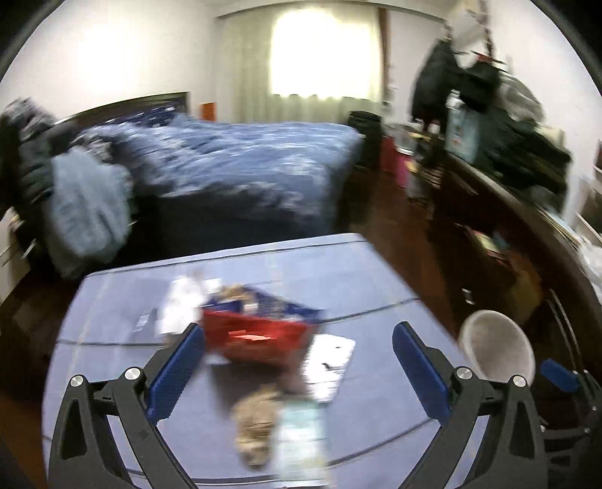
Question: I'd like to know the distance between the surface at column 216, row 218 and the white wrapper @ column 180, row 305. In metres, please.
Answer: 0.418 meters

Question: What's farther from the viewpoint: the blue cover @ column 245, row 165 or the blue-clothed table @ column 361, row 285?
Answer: the blue cover

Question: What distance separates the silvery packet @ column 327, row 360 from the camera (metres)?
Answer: 0.229 meters

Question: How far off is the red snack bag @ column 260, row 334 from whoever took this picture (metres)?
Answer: 0.182 meters

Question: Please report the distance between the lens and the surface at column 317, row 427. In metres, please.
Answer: 0.164 meters

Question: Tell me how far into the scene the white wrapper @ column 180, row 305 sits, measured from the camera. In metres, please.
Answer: 0.223 meters

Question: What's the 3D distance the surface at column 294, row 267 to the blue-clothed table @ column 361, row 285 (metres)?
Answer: 0.109 meters

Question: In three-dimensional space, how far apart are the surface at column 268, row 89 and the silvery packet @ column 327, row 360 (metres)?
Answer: 3.390 meters

